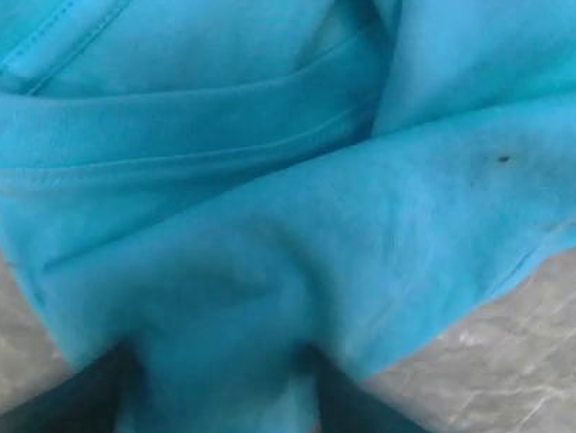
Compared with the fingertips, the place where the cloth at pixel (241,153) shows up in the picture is higher.
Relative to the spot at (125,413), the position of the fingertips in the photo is higher.
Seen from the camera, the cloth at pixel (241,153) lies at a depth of 0.143m.
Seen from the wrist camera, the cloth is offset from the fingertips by 0.005m to the right.
